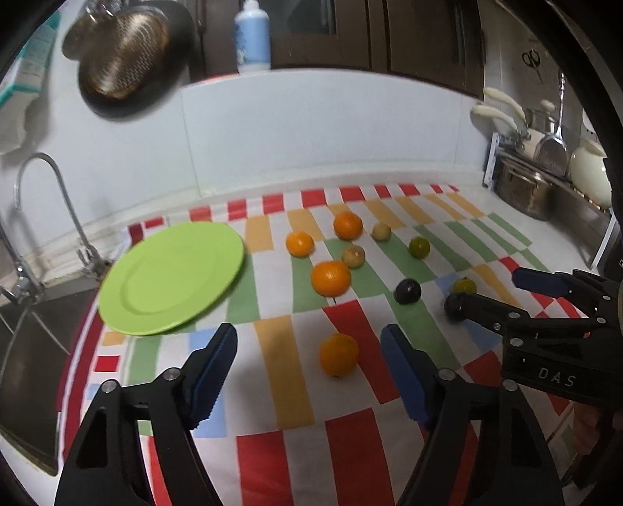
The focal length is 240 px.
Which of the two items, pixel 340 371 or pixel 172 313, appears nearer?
pixel 340 371

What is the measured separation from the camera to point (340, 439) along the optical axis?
136 millimetres

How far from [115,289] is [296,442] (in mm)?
294

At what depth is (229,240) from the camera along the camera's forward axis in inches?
12.29

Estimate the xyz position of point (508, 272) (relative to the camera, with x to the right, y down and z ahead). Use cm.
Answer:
(28.8, 1.1, 25.6)

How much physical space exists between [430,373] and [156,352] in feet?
0.773

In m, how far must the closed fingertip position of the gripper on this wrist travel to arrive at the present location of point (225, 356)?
0.051

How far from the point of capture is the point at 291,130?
36.9 cm

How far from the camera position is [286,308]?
0.238 m

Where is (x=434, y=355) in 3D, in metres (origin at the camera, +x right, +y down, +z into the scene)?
(0.112, 0.082, 0.182)

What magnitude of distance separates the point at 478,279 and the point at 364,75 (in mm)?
388

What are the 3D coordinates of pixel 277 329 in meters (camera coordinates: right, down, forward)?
(-0.030, 0.061, 0.218)

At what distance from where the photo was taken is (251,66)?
0.288m

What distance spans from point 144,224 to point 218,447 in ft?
1.317

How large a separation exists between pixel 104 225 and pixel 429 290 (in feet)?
1.874

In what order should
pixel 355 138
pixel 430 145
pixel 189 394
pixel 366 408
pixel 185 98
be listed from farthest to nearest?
pixel 430 145 > pixel 355 138 > pixel 185 98 > pixel 366 408 > pixel 189 394

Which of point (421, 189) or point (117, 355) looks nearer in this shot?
point (117, 355)

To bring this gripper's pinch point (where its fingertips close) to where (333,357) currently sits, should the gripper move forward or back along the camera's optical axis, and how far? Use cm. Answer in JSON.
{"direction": "forward", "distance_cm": 3.9}

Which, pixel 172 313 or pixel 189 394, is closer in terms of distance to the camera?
pixel 189 394

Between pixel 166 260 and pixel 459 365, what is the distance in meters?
0.381

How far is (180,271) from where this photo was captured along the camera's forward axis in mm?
285

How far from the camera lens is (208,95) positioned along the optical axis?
29.2cm

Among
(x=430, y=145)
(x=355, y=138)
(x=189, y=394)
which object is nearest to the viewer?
(x=189, y=394)

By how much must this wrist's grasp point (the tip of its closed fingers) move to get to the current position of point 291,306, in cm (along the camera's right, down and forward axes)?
(-1.8, 0.8, 11.0)

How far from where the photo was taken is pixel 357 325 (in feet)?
0.711

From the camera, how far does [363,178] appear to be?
442 millimetres

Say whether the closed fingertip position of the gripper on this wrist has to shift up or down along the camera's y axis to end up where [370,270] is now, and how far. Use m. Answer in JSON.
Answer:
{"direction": "up", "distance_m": 0.028}
